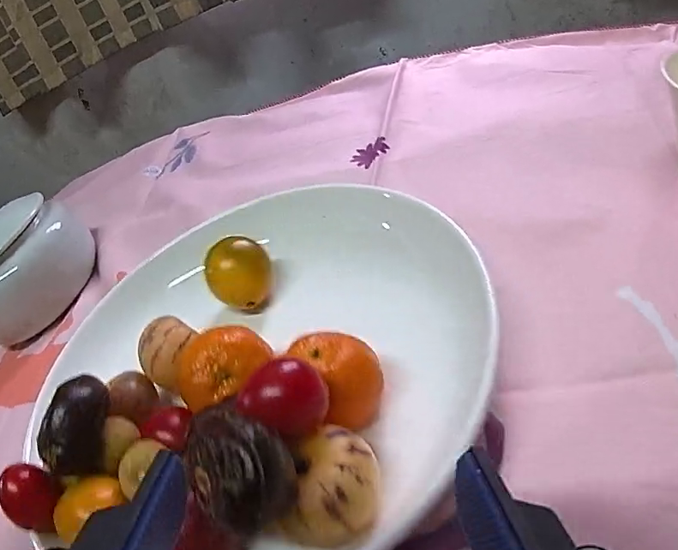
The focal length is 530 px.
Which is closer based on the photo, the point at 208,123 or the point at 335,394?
the point at 335,394

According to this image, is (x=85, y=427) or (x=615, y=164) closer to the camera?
(x=85, y=427)

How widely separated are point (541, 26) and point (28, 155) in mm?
1180

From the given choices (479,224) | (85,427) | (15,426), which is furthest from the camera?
(15,426)

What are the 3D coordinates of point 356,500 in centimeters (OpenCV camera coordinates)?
(0.6, 7.4, 16.2)

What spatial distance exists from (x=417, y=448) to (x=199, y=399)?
9.4 cm

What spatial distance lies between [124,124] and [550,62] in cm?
93.8

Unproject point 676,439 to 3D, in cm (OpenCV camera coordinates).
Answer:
(12.7, 5.8, 16.0)

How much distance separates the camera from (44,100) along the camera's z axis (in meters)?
1.036

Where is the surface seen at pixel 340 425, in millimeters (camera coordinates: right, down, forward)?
(1, 59, 200)

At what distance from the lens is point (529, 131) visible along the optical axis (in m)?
0.321

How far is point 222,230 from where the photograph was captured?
336 millimetres

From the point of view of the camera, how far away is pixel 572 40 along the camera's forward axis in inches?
15.62

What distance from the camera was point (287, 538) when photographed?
6.56 inches

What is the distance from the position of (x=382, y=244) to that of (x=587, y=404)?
0.444 ft

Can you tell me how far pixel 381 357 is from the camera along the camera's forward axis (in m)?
0.239

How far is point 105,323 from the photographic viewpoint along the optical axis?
0.312 metres

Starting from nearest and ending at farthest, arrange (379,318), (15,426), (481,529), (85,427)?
(481,529)
(85,427)
(379,318)
(15,426)

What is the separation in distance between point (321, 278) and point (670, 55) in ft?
0.719

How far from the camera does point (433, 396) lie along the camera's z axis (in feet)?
0.691

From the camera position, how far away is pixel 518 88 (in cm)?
36.4

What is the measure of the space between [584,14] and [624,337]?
78.2 cm

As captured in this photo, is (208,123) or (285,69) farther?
(285,69)
